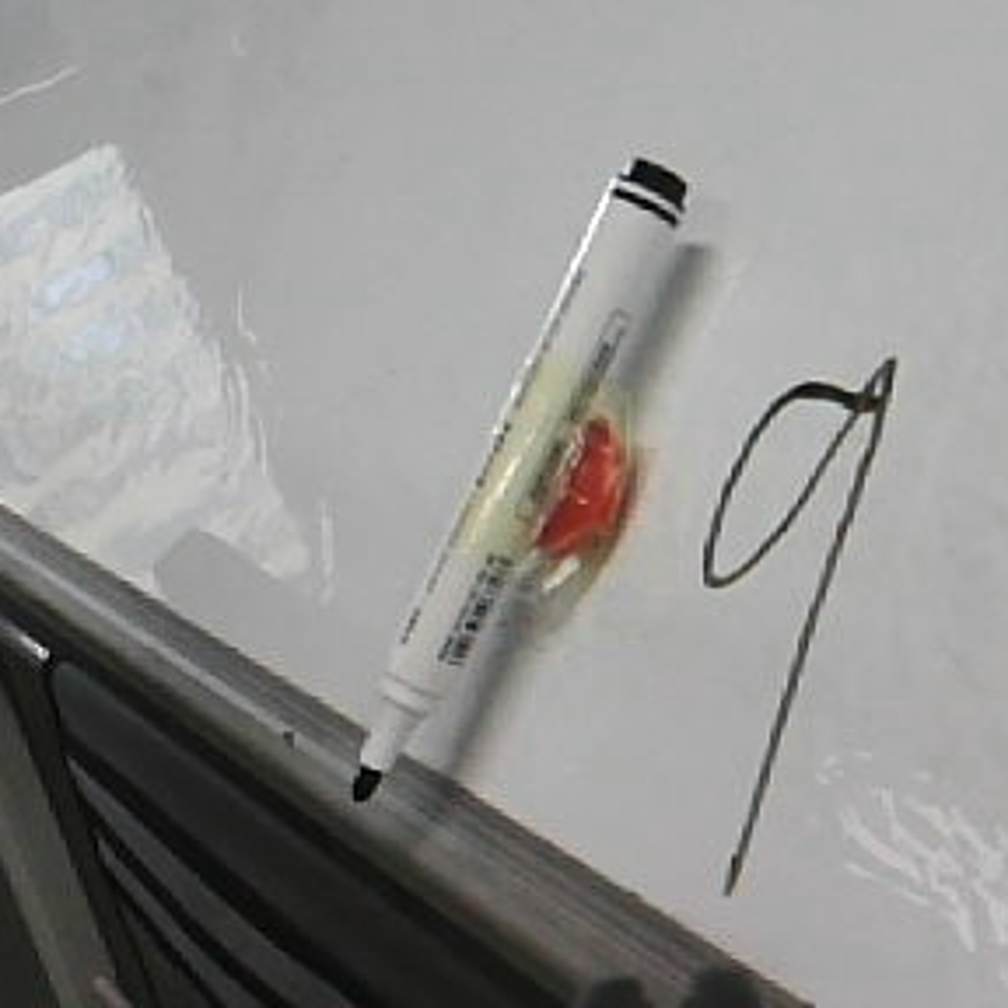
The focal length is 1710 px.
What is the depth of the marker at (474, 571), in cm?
34.0
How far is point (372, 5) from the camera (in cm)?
47.9
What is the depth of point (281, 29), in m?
0.52
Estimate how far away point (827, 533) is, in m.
0.31
